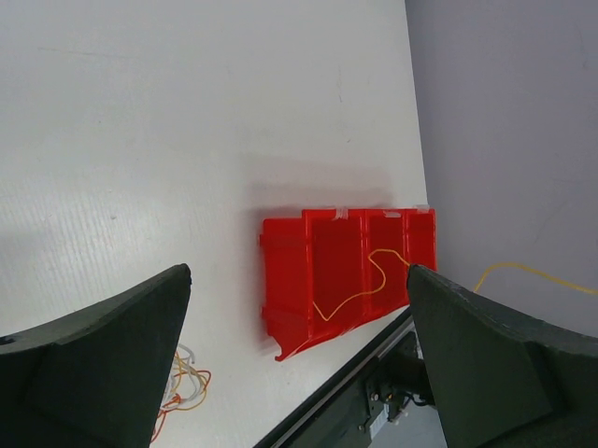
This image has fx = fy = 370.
(1) Estimate how far the bin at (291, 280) sits to the left or right of the gripper tips.
Solution: left: 0.010 meters
(2) How much farther forward along the approach axis is the bin than the fingertips?
Solution: 0.140 meters
